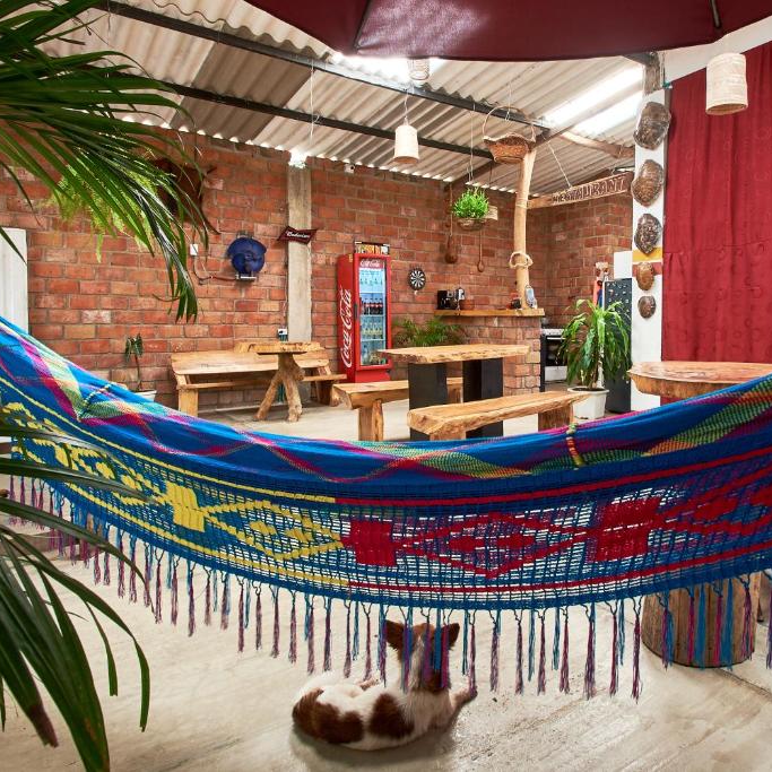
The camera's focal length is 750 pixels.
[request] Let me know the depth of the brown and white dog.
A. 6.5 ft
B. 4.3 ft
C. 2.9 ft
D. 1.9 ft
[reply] A. 6.5 ft
